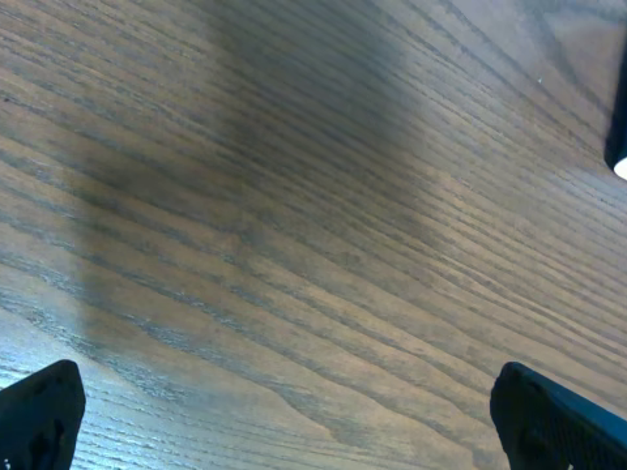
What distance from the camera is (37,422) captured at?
0.076 meters

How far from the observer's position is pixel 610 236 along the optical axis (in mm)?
258

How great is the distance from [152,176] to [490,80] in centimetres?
17.9

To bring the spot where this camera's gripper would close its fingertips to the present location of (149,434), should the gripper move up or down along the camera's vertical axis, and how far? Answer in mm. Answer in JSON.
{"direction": "down", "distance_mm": 43}

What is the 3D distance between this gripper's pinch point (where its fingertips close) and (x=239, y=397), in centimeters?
8.7

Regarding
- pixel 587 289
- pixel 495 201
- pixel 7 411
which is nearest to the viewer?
pixel 7 411

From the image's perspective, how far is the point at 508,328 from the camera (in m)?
0.226

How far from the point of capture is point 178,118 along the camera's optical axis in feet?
0.548

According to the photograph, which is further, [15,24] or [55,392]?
[15,24]

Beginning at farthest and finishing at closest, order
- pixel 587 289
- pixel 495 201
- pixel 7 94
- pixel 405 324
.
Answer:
pixel 587 289 > pixel 495 201 > pixel 405 324 > pixel 7 94

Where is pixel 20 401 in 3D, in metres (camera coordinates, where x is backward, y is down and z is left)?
(-0.071, 0.030, 0.052)

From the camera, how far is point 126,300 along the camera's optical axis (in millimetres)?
157

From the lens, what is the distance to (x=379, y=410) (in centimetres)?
19.6

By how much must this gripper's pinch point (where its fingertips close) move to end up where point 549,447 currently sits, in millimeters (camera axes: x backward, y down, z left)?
(15, 5, -50)

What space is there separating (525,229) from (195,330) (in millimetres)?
178

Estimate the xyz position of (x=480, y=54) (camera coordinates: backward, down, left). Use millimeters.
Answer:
(-226, -94, -86)

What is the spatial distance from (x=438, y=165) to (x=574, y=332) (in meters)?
0.126

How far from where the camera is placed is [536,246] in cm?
23.5

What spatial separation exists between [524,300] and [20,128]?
0.804ft

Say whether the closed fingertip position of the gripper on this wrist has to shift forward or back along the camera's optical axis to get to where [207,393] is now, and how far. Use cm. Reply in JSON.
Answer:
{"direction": "forward", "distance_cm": 7.3}

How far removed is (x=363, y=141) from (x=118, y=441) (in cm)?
16.1

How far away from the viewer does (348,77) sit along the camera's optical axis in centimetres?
19.6

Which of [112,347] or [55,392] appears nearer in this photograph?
[55,392]

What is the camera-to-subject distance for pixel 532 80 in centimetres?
23.9

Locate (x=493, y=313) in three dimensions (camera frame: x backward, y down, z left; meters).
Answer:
(-0.223, 0.041, -0.092)

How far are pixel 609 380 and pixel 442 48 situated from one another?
20.9 cm
